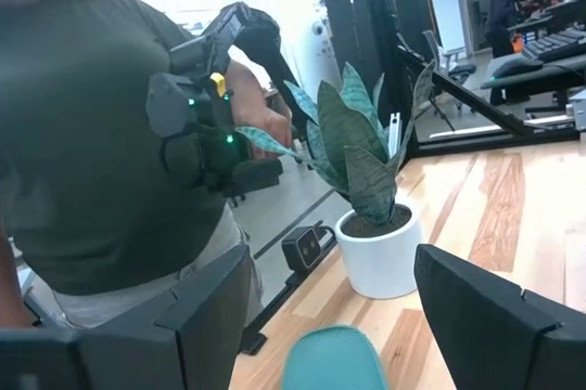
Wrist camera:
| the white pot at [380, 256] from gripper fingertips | 26.3 cm |
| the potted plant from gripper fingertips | 22.1 cm |
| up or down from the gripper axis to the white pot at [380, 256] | down |
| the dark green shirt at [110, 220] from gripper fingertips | 40.3 cm |
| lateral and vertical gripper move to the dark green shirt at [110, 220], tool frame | left by 24.5 cm and down by 12.3 cm |
